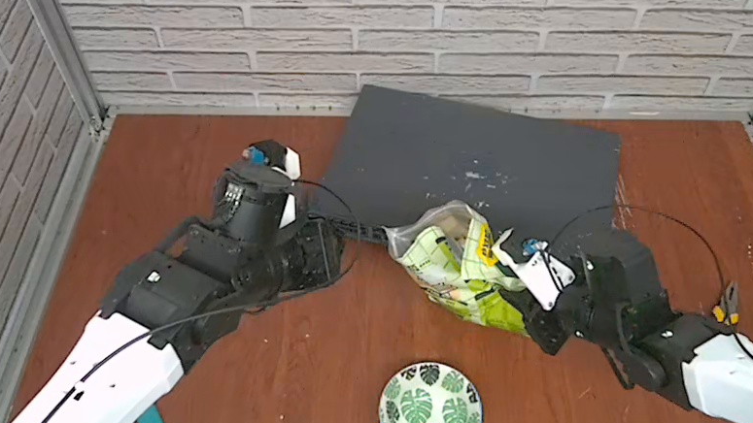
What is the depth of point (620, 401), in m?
0.91
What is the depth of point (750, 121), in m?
1.26
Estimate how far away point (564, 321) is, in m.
0.76
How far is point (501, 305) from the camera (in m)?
0.88
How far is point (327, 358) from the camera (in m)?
0.95
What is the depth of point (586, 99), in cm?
125.5
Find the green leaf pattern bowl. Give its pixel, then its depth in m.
(431, 412), 0.890 m
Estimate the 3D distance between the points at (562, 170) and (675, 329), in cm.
48.3
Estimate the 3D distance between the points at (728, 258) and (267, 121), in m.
0.77
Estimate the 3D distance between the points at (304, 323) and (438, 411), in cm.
22.3
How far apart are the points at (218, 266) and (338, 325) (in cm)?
44.9
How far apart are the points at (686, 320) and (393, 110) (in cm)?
65.8
